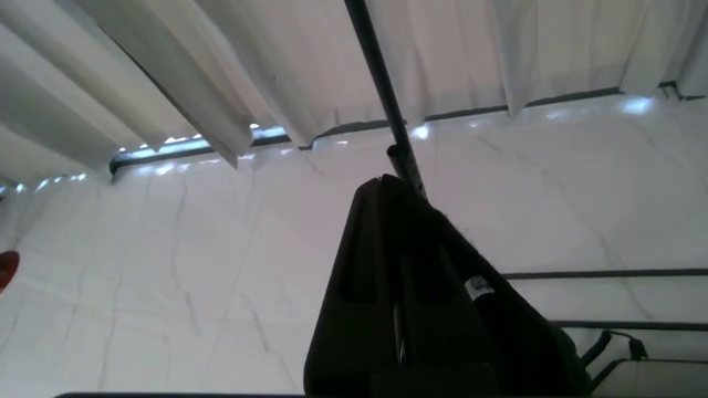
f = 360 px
Question: How far is the surface at (648,342) from me, looking through this camera (m)?
Answer: 0.90 m.

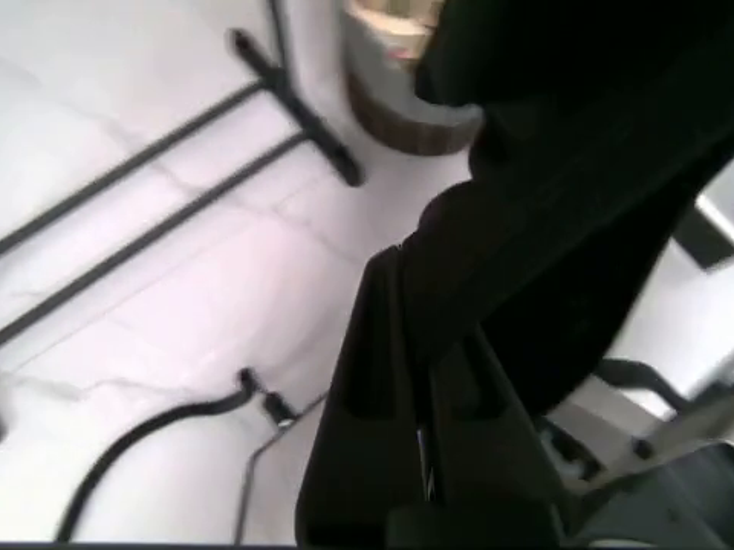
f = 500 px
Question: How far is the surface at (139,83) from me, looking through this camera (m)?
Answer: 0.96 m.

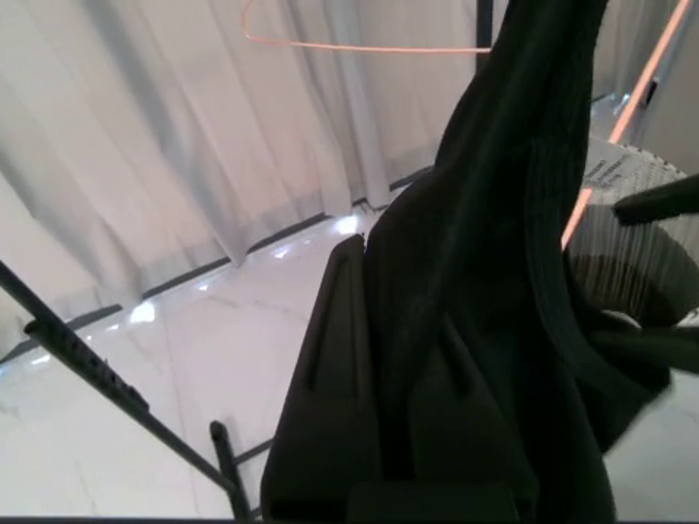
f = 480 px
Question: How far is the surface at (650,454) from me, looking through this camera (m)?
Answer: 1.05 m.

